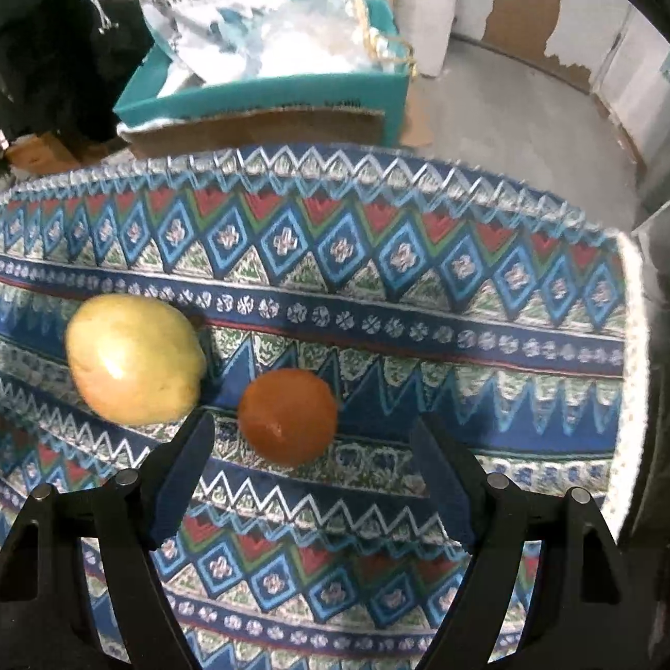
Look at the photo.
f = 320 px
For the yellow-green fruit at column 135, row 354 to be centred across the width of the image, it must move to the right.
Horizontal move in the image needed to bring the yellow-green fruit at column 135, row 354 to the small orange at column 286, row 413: right.
